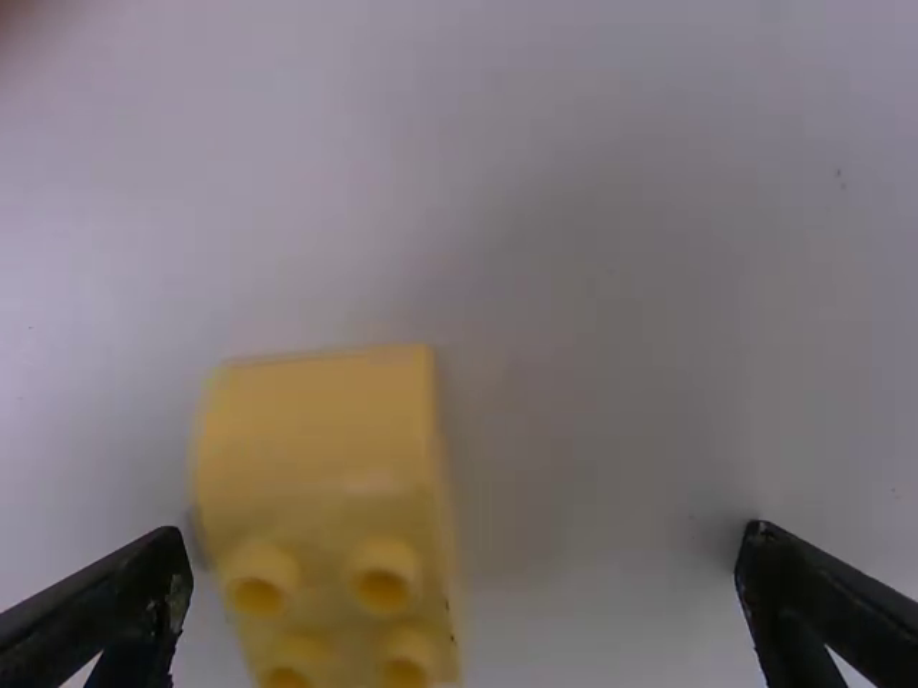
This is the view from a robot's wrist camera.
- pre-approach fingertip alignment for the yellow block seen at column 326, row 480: 17 mm left, 28 mm up
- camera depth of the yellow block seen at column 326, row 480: 69 mm
